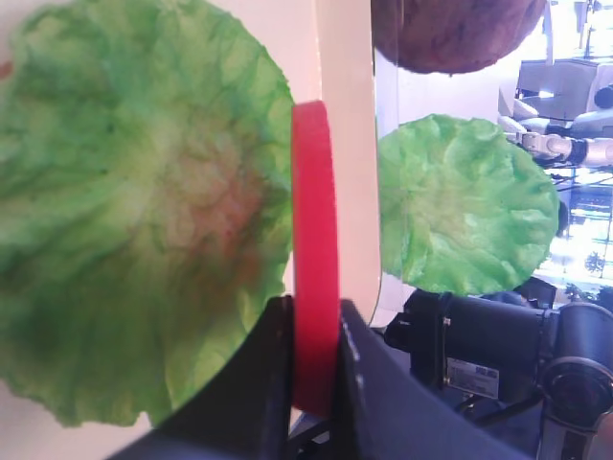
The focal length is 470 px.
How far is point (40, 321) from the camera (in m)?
0.101
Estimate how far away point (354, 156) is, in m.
0.238
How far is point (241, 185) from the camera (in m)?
0.154
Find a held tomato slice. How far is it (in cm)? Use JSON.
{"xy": [314, 259], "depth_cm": 9.5}
